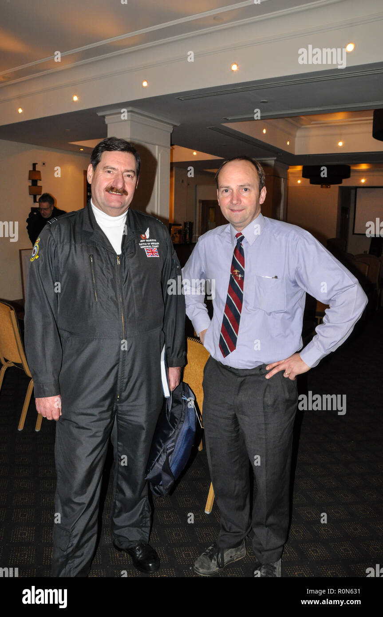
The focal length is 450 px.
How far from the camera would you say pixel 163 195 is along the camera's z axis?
6.07 meters

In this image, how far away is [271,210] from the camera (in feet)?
30.9

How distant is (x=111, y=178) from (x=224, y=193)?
0.47m

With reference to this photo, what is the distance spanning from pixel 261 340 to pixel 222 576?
1.12m

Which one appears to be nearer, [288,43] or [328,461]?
[328,461]

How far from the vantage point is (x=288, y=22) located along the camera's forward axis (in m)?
3.83

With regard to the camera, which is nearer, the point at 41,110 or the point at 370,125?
the point at 41,110

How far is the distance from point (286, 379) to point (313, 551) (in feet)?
3.35

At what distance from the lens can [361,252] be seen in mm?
15234

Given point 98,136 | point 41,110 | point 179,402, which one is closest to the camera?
point 179,402

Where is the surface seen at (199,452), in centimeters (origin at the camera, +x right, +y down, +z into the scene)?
(6, 104, 323)

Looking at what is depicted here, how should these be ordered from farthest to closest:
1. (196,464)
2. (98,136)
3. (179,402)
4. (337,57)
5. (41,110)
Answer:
(98,136)
(41,110)
(337,57)
(196,464)
(179,402)

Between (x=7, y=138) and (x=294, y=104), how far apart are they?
4958mm

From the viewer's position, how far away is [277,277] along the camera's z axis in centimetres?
180

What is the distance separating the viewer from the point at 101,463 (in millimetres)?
1879

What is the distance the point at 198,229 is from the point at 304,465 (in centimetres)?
1092

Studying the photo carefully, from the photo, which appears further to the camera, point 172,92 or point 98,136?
point 98,136

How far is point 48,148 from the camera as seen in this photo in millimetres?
8375

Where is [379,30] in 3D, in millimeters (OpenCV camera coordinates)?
(1471, -2178, 3506)

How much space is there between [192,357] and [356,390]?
268cm

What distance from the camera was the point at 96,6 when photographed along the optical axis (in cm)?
374

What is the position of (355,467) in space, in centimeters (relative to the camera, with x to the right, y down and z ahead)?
(113, 109, 308)

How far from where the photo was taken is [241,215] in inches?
70.1
